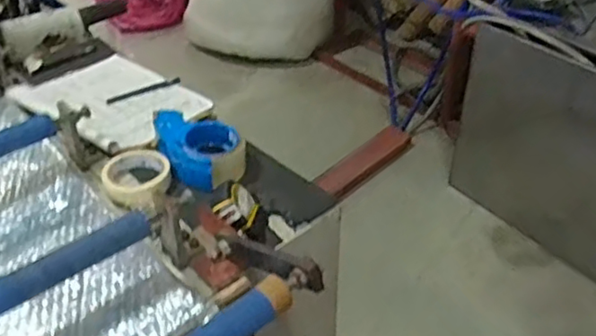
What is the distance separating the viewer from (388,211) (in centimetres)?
212.0

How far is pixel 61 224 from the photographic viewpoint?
0.821 meters

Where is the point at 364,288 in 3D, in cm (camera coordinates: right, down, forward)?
(17.1, 30.9, 160.7)

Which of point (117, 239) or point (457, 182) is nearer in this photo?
point (117, 239)

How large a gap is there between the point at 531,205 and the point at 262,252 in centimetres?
141.3

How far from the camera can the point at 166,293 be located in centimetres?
73.2

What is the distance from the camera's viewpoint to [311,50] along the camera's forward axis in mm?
2770

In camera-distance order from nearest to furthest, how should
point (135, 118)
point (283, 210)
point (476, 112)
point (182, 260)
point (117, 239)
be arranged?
point (117, 239), point (182, 260), point (283, 210), point (135, 118), point (476, 112)

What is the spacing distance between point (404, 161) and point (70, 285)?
4.932 ft

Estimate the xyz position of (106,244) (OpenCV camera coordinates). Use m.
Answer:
(-0.212, 0.085, 0.696)

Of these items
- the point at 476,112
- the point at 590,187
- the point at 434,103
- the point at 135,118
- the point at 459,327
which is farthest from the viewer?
the point at 434,103

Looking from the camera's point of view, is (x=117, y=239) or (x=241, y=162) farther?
(x=241, y=162)

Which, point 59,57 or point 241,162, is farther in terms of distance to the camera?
point 59,57

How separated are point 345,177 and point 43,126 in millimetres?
1327

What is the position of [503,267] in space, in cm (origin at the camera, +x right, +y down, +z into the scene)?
(57.6, 27.9, 176.6)

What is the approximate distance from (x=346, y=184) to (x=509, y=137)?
0.561 metres

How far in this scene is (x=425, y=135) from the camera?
2.394 meters

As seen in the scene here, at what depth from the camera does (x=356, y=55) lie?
2.713 meters

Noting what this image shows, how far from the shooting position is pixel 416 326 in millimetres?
1602

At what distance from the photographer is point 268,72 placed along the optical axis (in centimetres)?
270.8

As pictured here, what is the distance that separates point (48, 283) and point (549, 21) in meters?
1.376

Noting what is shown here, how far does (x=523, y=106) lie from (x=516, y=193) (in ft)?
1.056

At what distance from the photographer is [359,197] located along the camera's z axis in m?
2.119
